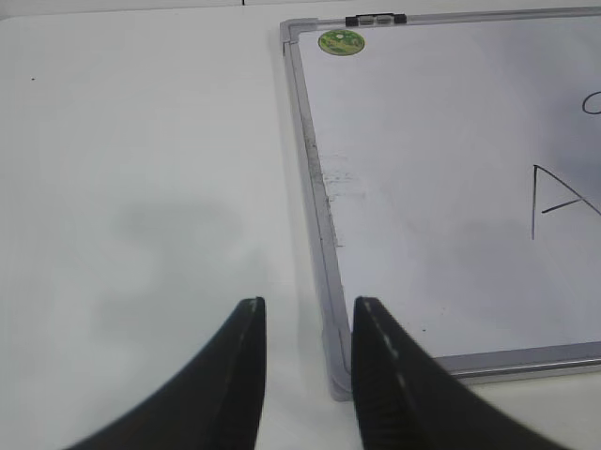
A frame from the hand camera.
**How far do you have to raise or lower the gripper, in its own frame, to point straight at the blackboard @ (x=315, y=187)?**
0.052 m down

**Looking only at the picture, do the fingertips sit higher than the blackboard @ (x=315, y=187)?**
no

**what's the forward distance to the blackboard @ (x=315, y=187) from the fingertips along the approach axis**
0.285 m

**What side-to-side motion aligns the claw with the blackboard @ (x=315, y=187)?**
0.008 m right

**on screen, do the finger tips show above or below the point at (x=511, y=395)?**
above

